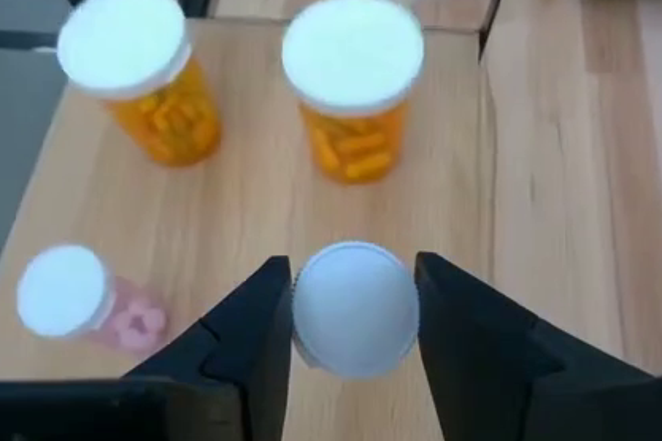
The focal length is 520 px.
Operator: Measuring in pixels up from the bottom edge of the photo, is the pink vial at a lesser height than the white cap located at 354,35?
Robot: yes
Operator: To line the pink vial up vertically with the white cap located at 354,35 in the picture, must the pink vial slide to the right?
Robot: yes
Operator: If the white cap located at 354,35 and the pink vial were packed in a box in reverse order from how the photo shows them, which side would the white cap located at 354,35 be on, left or right?
Robot: left
Operator: With scissors working down from the picture's top, which of the white cap located at 354,35 or the pink vial do they reach first?
Robot: the white cap
